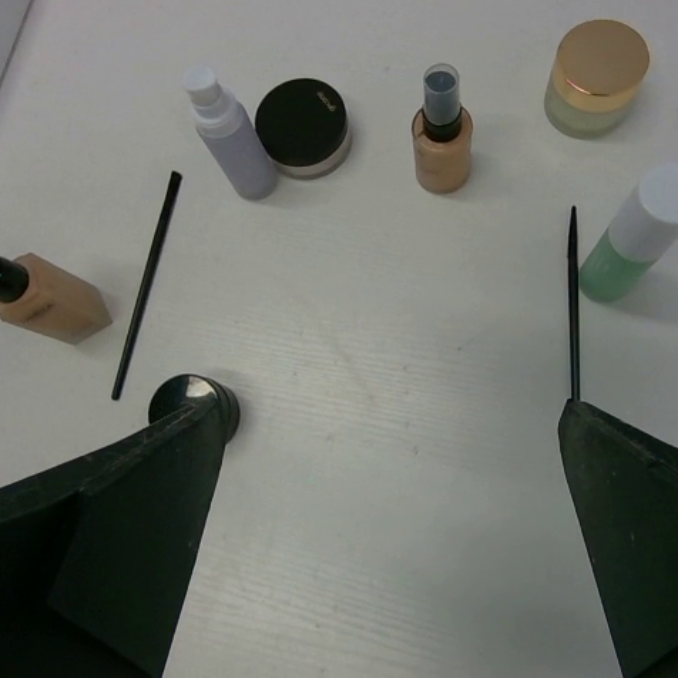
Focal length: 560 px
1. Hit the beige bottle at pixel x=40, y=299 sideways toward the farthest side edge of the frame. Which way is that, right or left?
right
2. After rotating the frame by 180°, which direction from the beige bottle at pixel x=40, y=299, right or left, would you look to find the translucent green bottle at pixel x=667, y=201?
left
